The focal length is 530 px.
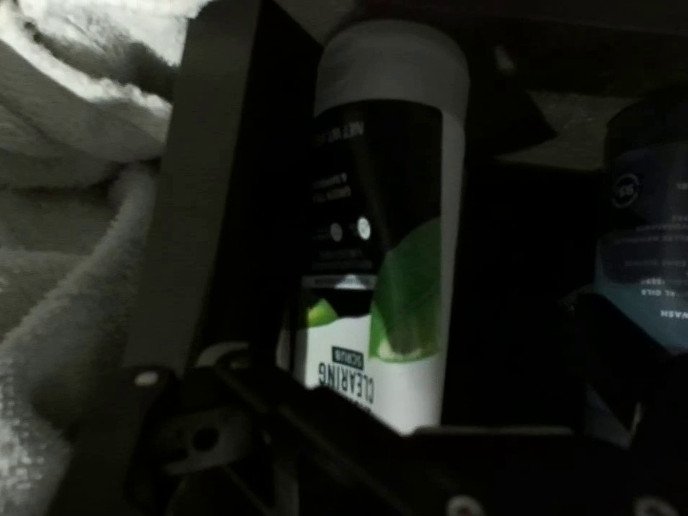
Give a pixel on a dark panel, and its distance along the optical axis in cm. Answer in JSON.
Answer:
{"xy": [190, 180], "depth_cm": 13.6}

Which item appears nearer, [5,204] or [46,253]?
[46,253]

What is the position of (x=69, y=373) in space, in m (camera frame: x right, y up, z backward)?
(-0.067, -0.028, -0.128)

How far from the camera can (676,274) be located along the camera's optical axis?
0.480 feet

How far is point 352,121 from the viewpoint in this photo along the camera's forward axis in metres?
0.139

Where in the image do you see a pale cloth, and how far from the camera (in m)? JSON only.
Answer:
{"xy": [5, 236], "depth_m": 0.159}

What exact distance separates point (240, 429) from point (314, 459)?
0.115 ft

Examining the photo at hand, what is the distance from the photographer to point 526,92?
173 millimetres

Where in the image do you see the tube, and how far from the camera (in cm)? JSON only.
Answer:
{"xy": [402, 236], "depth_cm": 13.2}

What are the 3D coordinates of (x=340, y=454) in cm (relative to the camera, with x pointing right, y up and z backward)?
(-0.1, -3.1, -8.2)

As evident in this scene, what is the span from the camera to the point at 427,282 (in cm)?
13.1

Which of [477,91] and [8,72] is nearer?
[8,72]

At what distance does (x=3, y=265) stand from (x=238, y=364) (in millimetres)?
67

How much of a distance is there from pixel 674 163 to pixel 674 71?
2.5cm

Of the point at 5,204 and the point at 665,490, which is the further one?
the point at 5,204

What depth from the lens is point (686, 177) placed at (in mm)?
149

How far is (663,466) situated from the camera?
7.8 cm

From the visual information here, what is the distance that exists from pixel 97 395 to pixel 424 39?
12.7cm

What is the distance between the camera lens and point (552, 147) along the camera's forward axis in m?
0.210

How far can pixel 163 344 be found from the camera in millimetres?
129
